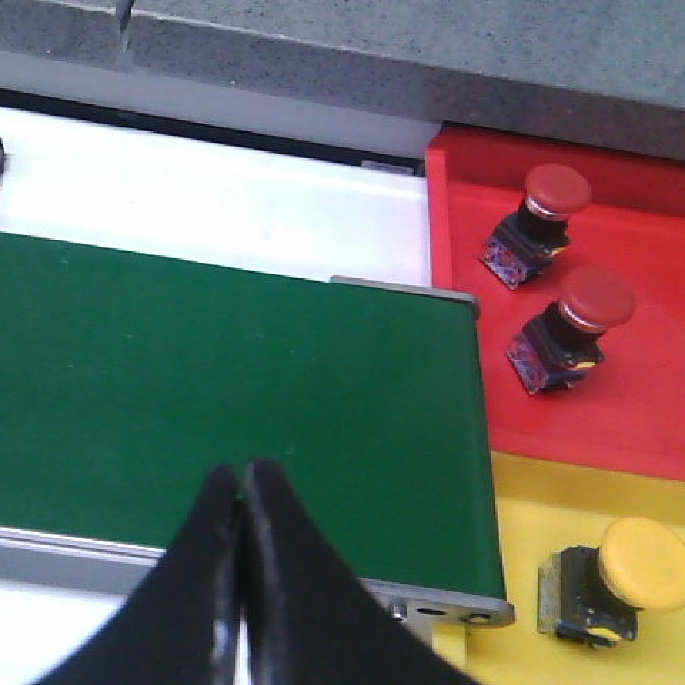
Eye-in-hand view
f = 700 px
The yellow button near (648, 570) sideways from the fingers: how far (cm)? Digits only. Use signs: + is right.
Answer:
15.8
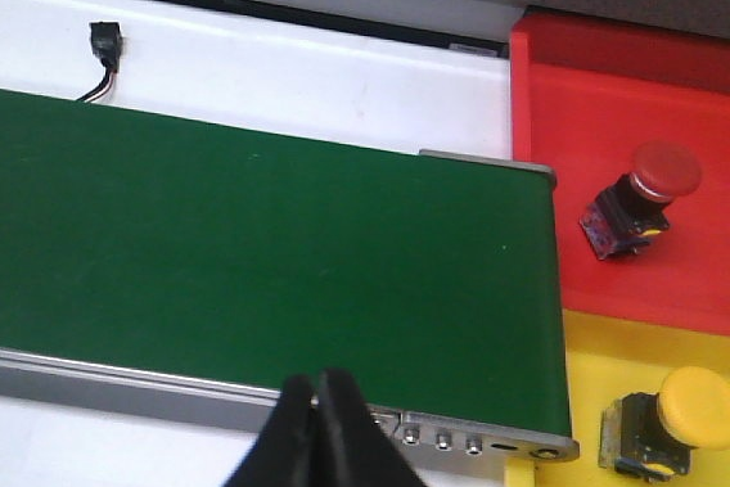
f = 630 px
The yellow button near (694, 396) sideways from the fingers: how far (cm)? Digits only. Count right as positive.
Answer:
16.6
